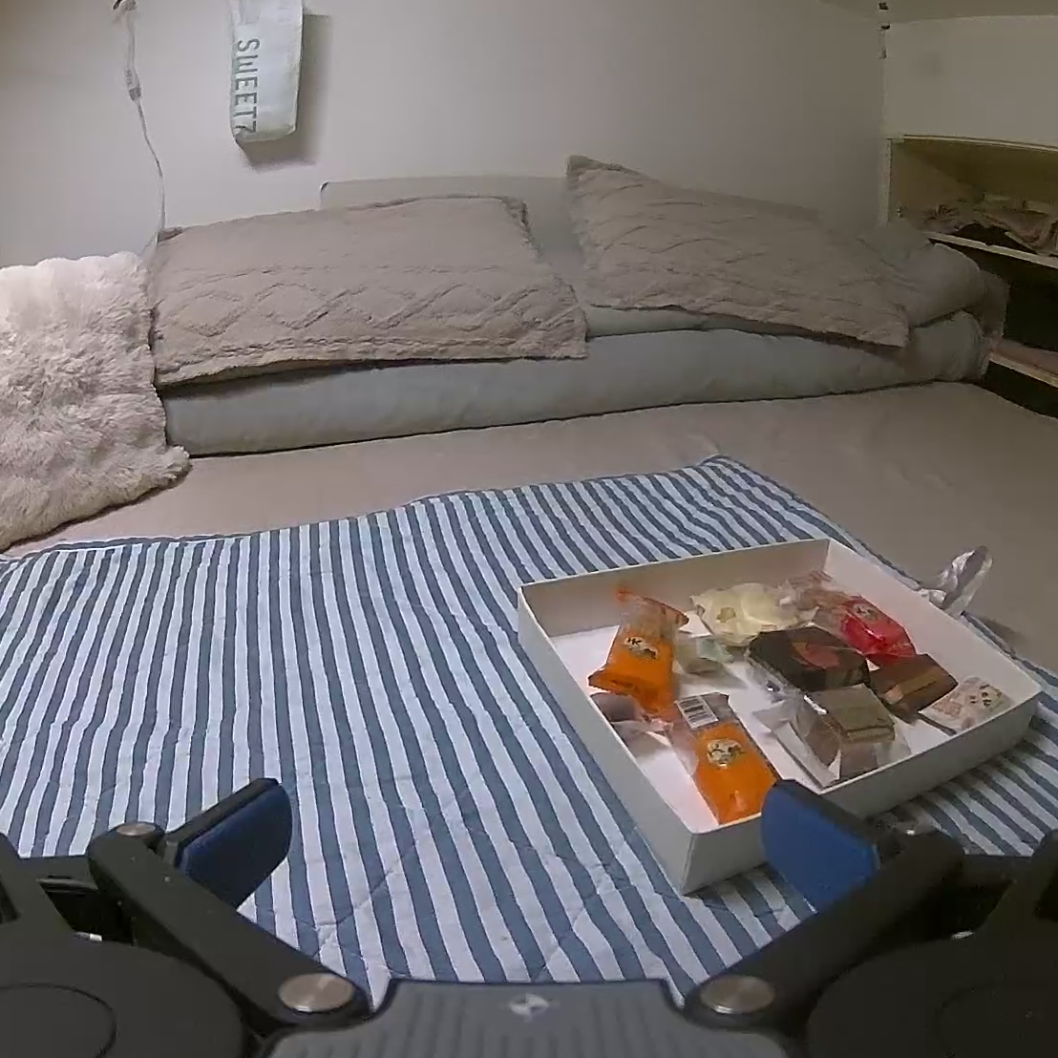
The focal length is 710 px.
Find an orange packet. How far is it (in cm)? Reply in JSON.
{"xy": [731, 773], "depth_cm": 40.4}
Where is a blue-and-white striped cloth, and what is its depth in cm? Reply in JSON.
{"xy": [85, 687], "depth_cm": 50.2}
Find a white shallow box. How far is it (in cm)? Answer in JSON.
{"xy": [567, 618], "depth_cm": 58.5}
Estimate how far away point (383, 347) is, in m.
1.045
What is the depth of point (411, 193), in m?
1.228
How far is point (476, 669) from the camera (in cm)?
55.4
